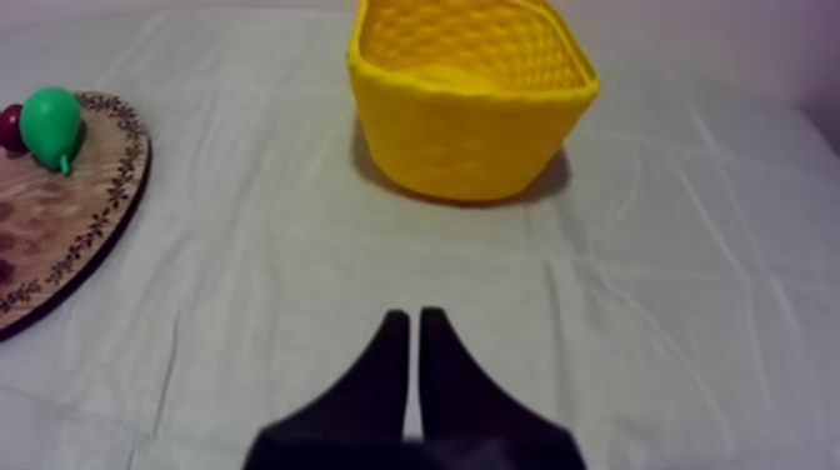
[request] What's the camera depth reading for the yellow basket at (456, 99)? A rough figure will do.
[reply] 287 millimeters
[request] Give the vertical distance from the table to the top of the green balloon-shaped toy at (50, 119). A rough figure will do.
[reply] 55 millimeters
